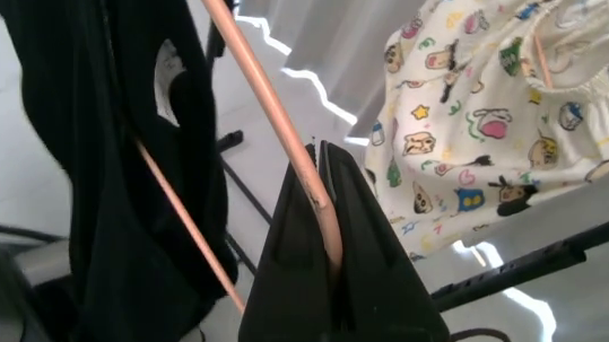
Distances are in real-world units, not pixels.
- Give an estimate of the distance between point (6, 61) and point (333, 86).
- 110.7 cm
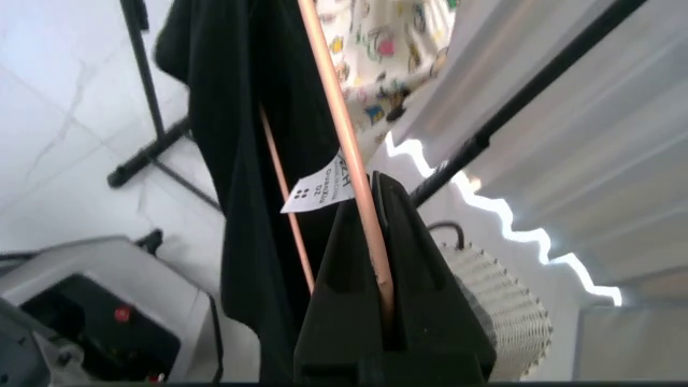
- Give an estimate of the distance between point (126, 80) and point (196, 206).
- 53.1 cm
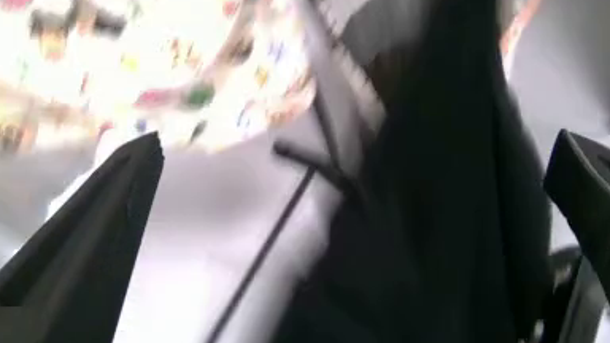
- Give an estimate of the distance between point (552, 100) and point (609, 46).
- 23.4 cm
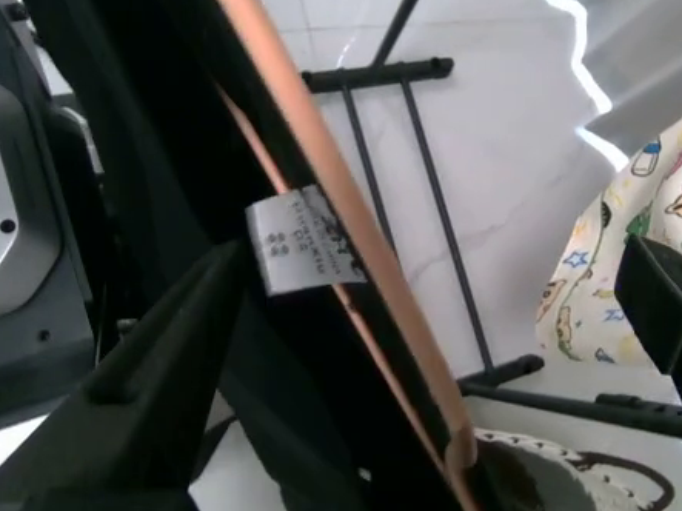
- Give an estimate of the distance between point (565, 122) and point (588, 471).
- 87.2 cm
